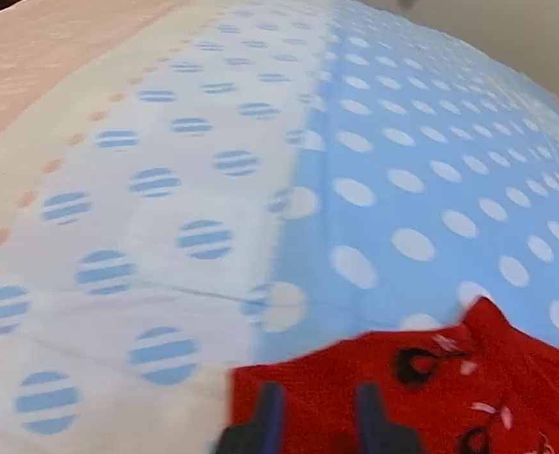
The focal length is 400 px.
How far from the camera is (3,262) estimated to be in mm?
174

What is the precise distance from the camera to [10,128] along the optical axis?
0.249m

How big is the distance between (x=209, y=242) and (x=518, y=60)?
2.140m

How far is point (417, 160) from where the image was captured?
341mm

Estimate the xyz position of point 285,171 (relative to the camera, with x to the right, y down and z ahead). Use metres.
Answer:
(0.004, -0.039, 0.274)

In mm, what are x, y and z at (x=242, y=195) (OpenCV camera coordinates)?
(-23, -20, 248)

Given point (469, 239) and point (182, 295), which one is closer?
point (182, 295)

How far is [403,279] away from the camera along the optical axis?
229 mm

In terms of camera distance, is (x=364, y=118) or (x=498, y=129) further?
(x=498, y=129)

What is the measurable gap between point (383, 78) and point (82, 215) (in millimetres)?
405

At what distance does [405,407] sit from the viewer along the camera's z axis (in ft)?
0.522

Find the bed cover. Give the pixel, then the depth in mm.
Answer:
[393, 164], 323 mm

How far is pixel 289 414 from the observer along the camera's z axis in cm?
13.7

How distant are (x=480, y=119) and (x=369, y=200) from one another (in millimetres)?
326

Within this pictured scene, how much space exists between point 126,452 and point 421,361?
0.142 m

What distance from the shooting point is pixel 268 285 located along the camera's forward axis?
202 mm

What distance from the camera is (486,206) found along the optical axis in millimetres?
318

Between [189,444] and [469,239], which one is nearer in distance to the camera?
[189,444]
